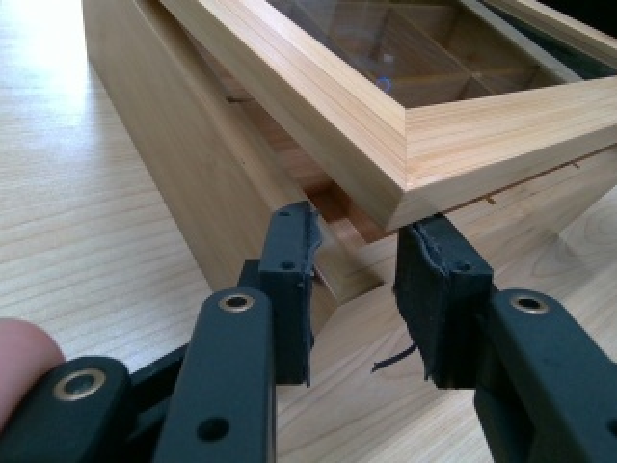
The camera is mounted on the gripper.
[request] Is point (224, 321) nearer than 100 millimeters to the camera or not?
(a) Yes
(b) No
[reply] a
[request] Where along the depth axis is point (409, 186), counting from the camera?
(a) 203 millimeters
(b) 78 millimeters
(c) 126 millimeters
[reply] b
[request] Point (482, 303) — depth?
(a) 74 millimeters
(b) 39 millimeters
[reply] a
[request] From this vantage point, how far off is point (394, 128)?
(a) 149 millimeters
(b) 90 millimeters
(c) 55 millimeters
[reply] b
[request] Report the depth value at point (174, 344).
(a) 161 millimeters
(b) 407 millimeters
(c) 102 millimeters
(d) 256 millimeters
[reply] a
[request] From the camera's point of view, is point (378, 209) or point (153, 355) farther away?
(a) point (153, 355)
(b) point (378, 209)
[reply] a
